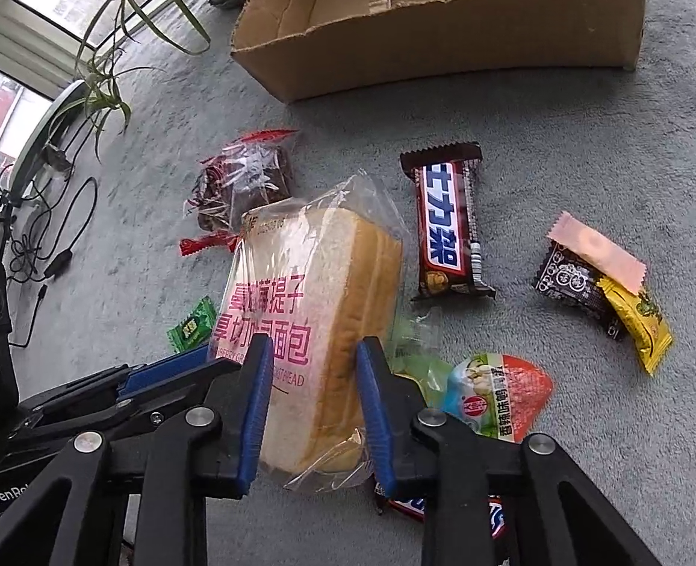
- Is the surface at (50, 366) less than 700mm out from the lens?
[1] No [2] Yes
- 2
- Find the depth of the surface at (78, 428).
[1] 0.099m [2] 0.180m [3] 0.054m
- 1
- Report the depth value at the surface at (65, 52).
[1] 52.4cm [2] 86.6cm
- 1
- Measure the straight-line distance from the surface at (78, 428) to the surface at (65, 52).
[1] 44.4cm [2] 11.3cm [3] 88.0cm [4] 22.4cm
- 3
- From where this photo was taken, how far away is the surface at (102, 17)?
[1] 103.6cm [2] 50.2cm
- 2
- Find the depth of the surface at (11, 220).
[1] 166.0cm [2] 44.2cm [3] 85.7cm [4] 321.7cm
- 2
